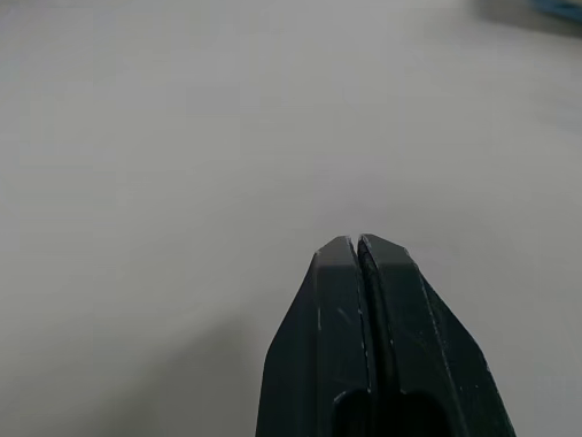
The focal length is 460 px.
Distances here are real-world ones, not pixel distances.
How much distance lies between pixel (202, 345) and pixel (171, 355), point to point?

0.008m

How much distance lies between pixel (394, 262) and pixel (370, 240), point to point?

0.010m

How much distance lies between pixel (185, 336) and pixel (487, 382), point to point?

0.082m

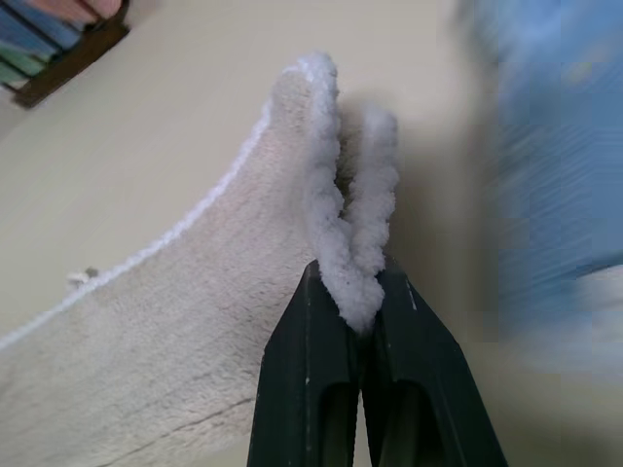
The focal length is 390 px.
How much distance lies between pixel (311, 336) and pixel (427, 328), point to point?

0.020m

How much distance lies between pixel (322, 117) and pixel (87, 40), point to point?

0.431m

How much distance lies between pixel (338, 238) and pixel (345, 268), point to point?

0.006m

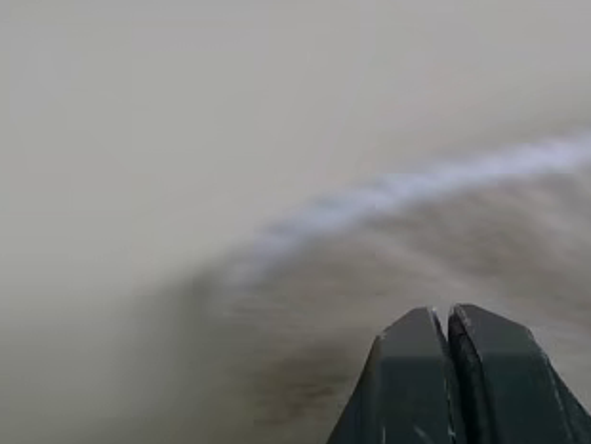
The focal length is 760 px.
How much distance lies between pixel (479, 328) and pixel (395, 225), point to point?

0.056m

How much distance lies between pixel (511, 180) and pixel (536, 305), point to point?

0.036m

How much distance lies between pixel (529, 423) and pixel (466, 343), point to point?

0.014m

